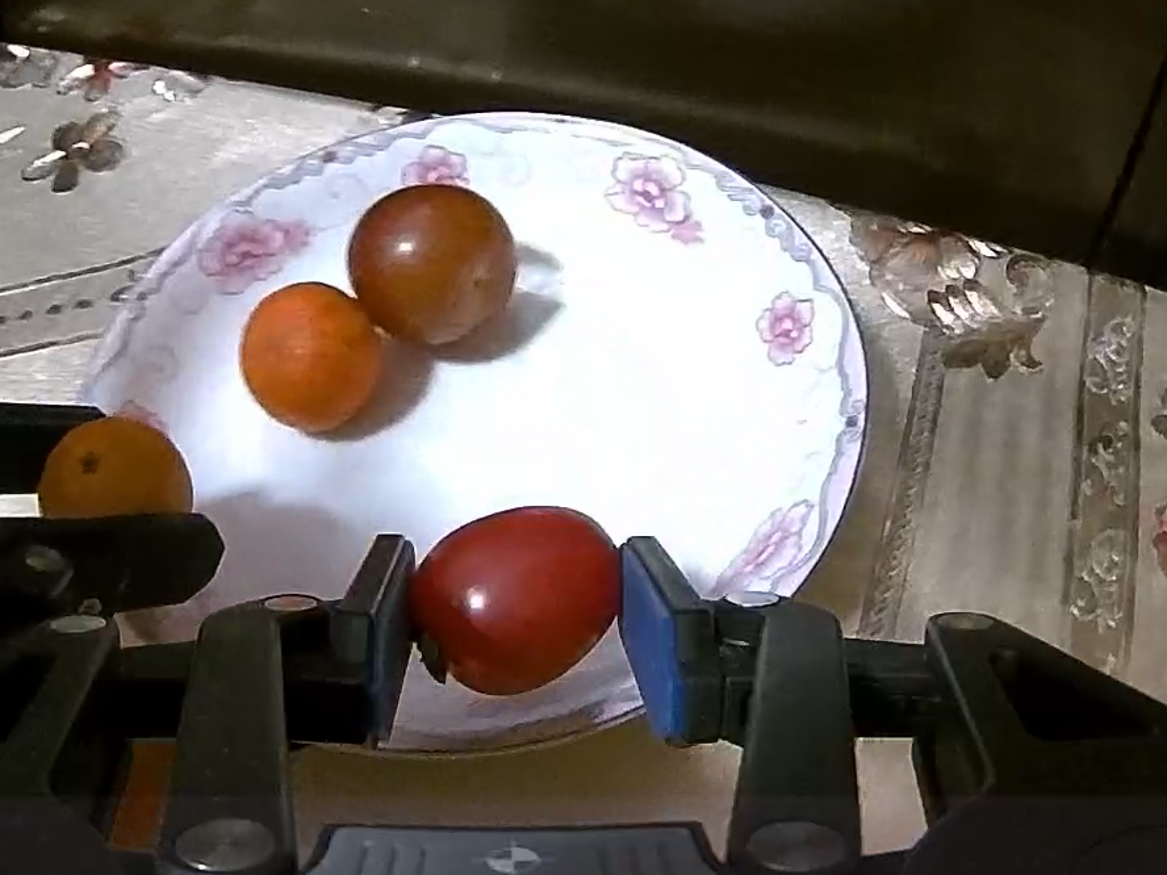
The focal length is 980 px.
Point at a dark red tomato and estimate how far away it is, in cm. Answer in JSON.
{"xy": [515, 593], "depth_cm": 12.8}
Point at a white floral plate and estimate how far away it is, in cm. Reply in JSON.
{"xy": [669, 380], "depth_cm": 23.6}
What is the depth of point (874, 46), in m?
0.248
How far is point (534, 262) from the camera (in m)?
0.265
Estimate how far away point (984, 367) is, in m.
0.237
